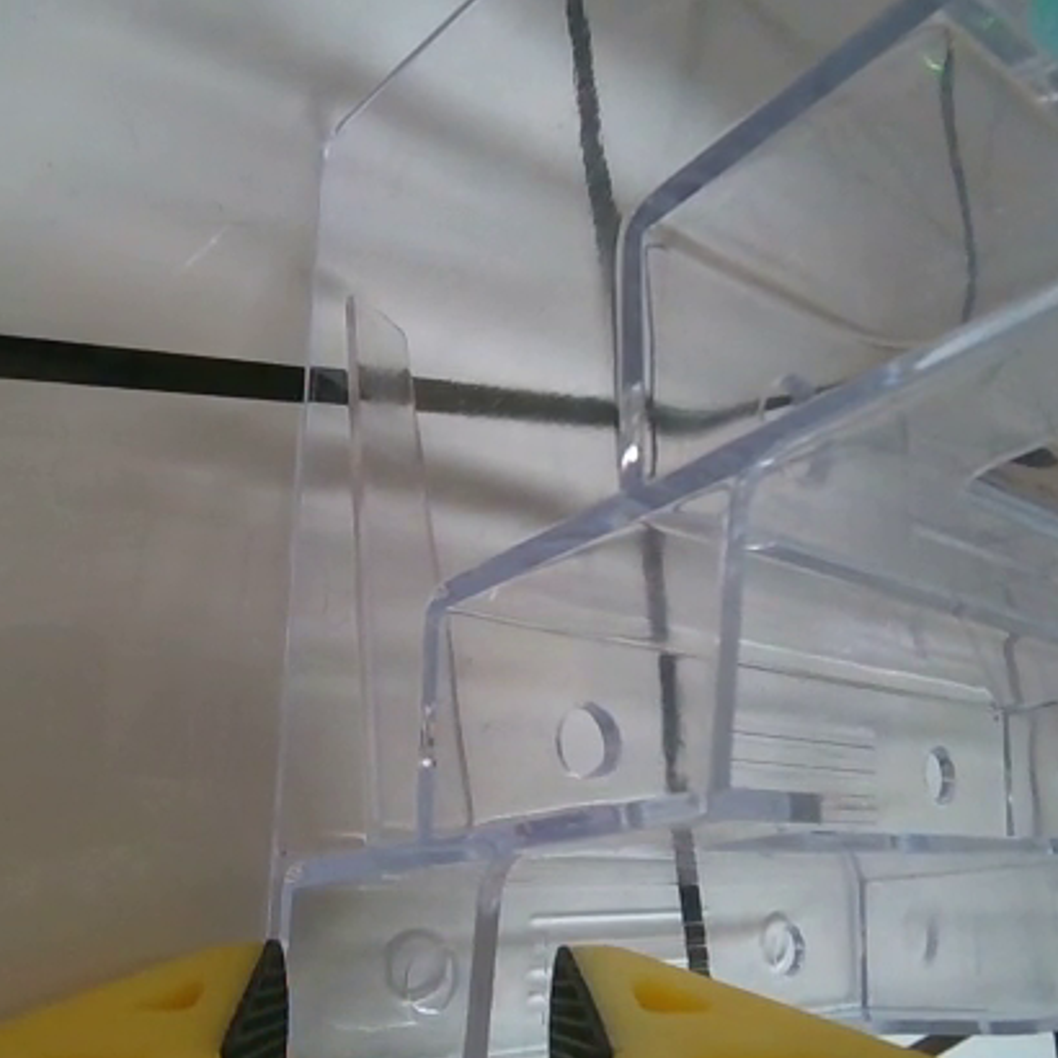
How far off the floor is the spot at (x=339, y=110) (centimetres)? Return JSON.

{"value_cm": 0.0}

